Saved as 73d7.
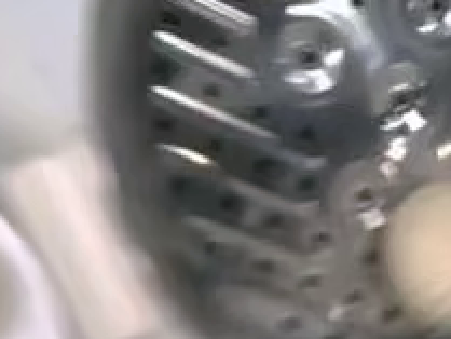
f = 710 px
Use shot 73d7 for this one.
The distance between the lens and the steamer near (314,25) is 34 centimeters.
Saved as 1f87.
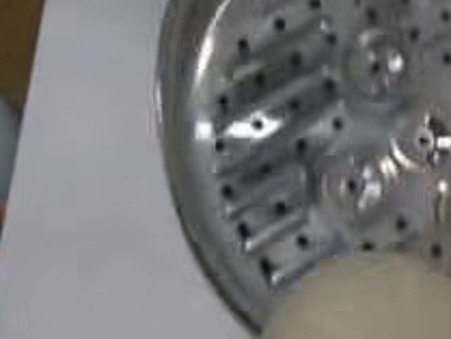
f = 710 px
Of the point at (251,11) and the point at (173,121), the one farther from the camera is the point at (251,11).
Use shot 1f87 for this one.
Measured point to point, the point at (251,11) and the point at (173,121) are 11 centimeters apart.
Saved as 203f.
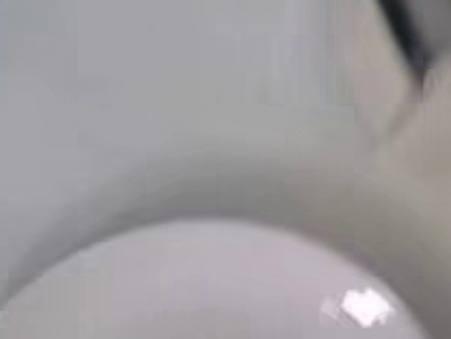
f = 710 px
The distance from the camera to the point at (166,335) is 43 centimeters.
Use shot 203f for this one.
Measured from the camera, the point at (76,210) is 45 centimeters away.
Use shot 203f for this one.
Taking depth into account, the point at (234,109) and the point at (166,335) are 14 centimeters apart.
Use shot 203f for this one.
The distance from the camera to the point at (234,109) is 45 centimeters.
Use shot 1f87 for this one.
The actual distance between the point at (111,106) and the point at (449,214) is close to 29 centimeters.
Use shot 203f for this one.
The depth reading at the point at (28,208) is 45 centimeters.
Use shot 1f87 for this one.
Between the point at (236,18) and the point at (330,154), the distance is 10 centimeters.
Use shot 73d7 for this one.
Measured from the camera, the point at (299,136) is 34 centimeters away.
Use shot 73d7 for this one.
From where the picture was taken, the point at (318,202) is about 34 centimeters away.
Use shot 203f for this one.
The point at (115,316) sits 43 centimeters from the camera.
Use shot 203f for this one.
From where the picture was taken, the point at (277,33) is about 46 centimeters away.
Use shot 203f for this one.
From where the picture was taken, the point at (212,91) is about 45 centimeters away.
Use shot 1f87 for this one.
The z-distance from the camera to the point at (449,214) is 40 centimeters.
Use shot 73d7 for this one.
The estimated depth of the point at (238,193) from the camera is 34 centimeters.
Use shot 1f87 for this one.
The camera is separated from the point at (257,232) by 40 centimeters.
